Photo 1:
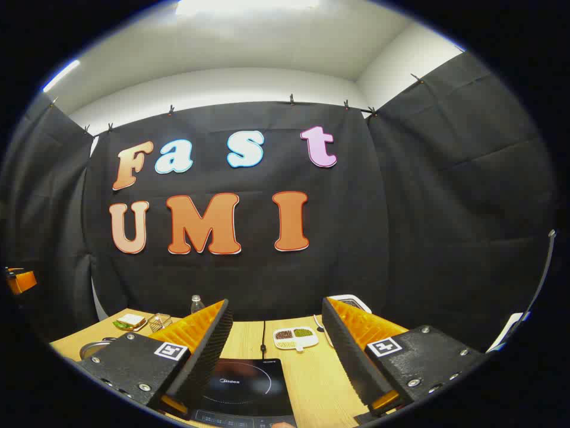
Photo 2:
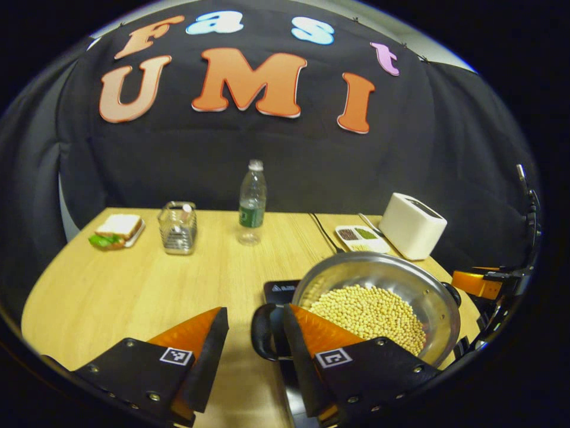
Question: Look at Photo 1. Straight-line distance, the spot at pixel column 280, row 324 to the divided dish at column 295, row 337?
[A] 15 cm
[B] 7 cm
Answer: [A] 15 cm

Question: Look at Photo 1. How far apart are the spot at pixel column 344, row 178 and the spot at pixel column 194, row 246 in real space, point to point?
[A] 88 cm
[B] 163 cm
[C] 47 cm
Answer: [A] 88 cm

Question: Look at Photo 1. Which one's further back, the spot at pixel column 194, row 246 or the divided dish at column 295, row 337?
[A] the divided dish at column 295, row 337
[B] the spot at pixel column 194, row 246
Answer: [B] the spot at pixel column 194, row 246

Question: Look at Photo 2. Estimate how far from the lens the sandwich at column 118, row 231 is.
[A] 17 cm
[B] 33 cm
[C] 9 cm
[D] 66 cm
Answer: [B] 33 cm

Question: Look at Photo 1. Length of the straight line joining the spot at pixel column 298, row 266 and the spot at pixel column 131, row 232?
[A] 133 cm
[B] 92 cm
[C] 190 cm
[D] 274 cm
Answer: [B] 92 cm

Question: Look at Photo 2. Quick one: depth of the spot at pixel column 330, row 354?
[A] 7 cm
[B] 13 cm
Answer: [A] 7 cm

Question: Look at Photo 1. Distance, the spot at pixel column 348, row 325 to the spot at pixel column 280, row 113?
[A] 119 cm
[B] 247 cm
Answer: [A] 119 cm

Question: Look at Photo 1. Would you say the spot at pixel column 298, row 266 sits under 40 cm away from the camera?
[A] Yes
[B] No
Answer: [B] No

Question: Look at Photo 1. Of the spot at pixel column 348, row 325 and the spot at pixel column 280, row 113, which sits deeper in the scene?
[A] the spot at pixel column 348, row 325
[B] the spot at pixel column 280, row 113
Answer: [B] the spot at pixel column 280, row 113

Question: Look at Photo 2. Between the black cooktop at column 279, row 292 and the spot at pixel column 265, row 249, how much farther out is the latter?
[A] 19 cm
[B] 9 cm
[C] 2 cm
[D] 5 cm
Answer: [A] 19 cm

